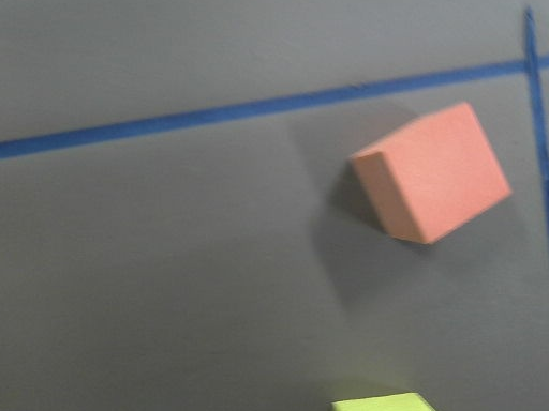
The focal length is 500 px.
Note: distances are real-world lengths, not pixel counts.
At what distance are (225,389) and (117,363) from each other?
0.07 m

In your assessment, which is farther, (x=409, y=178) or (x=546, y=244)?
(x=546, y=244)

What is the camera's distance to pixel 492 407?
0.36m

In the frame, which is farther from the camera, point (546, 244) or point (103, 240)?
point (546, 244)

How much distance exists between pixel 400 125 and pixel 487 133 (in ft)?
0.22

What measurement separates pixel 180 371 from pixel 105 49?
8.24 inches

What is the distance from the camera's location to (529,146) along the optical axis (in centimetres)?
35.8

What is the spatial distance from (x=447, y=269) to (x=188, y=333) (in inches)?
7.34

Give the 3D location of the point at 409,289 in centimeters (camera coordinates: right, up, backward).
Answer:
(9.5, -6.0, -34.9)

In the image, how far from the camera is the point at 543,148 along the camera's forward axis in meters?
0.36

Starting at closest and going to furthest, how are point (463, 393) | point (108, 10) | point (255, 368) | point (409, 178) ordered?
1. point (409, 178)
2. point (108, 10)
3. point (255, 368)
4. point (463, 393)

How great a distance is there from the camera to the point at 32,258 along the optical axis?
0.31 meters

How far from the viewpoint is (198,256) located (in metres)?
0.33

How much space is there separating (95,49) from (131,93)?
3.3 cm

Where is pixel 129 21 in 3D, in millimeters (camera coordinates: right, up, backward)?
(-89, 113, -314)

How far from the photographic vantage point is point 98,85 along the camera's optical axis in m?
0.31

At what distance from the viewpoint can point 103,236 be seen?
1.034ft

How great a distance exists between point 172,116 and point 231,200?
0.07 meters

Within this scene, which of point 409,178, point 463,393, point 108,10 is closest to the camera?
point 409,178

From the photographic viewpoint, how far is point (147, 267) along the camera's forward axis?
320 mm

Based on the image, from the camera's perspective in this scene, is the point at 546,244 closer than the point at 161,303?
No

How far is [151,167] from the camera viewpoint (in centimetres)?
31.8

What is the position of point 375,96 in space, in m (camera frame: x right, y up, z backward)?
(0.069, 0.074, -0.340)
